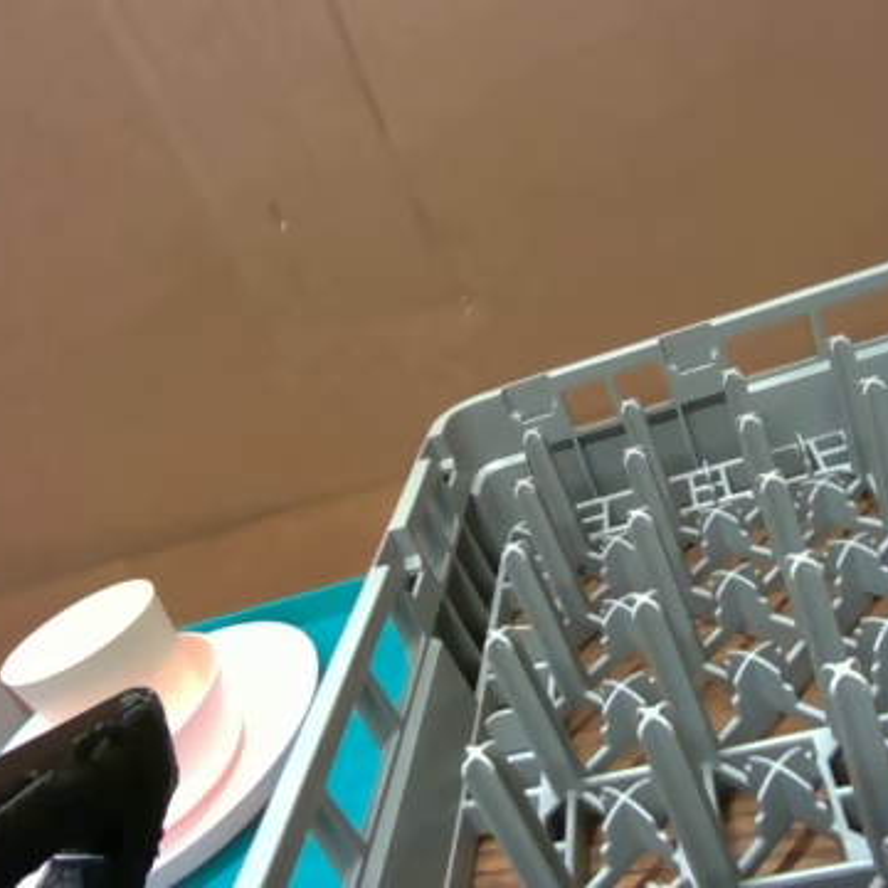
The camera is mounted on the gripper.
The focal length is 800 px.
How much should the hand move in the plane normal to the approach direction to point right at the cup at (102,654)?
In the gripper frame, pointing the fingers straight at the cup at (102,654) calls for a shift of 209 mm to the left and 172 mm down.
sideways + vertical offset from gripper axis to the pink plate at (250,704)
The gripper should go 152 mm to the left and 215 mm down.
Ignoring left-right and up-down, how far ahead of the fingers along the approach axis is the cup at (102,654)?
220 mm along the approach axis.
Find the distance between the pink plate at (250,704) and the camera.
Estimated at 400 mm.
